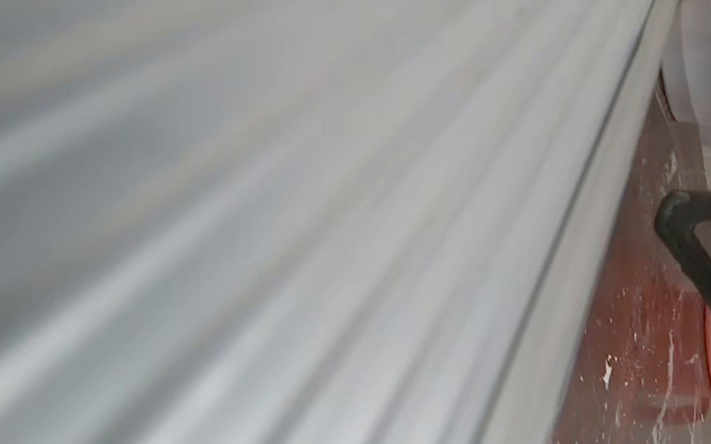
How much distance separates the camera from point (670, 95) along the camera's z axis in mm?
369

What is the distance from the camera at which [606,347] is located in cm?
22.5

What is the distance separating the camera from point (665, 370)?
30.1 centimetres

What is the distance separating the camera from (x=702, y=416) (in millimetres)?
378

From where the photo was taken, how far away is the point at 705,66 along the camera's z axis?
337 mm
